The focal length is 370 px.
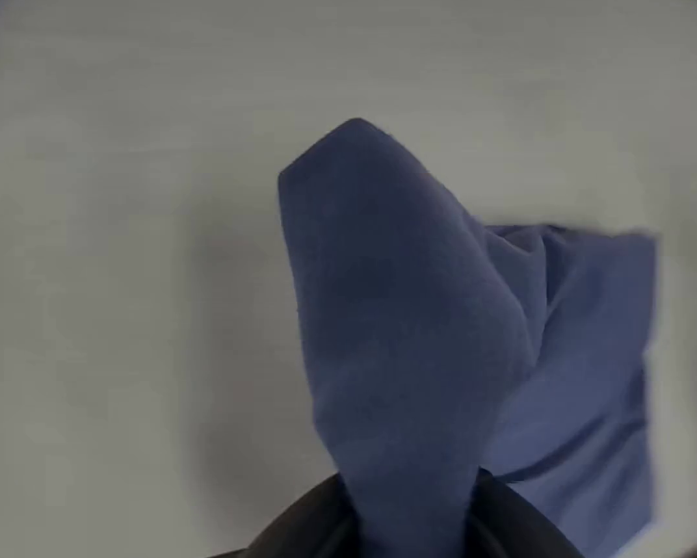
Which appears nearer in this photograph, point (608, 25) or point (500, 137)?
point (500, 137)

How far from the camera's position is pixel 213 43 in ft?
0.899

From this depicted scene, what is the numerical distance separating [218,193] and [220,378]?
0.113 m

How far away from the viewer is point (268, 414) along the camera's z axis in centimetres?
18.6

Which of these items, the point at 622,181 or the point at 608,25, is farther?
the point at 608,25

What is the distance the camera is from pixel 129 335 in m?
0.199

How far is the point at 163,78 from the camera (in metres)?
0.261

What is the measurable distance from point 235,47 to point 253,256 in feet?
0.649

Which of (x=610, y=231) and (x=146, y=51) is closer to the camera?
(x=610, y=231)

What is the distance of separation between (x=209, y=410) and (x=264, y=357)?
0.043 metres

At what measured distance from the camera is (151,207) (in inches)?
8.84

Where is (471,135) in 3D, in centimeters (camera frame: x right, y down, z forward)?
(8.5, -10.5, 24.3)

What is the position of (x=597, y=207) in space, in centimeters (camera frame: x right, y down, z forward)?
(18.2, -5.7, 22.7)

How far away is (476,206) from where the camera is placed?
0.224 meters

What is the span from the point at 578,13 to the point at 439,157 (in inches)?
14.12

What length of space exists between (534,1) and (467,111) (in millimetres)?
260

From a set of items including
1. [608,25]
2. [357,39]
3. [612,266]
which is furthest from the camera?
[608,25]

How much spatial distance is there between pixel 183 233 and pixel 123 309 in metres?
0.059

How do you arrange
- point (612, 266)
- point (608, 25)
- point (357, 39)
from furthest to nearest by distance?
point (608, 25) → point (357, 39) → point (612, 266)

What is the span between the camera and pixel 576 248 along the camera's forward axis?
211 mm

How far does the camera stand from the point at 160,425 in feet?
0.600

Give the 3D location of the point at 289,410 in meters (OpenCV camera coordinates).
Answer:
(-0.033, 0.069, 0.187)

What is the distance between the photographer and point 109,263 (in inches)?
8.38
